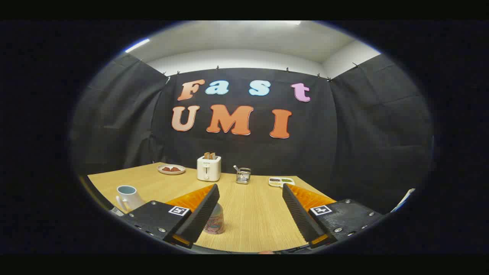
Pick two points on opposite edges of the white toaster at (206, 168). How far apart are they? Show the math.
Actual size ≈ 15.8 cm
Edges: (196, 168), (221, 168)
Size in the image = 221 - 196 = 25 px
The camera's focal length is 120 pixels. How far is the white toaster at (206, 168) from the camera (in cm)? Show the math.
Depth = focal length * actual size / size in the image = 120 * 15.8 / 25 = 75.8 cm
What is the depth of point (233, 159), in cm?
102.3
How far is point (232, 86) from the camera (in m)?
1.07
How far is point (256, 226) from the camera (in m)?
0.30
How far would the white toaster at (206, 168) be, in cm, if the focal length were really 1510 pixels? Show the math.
Depth = focal length * actual size / size in the image = 1510 * 15.8 / 25 = 954.3 cm
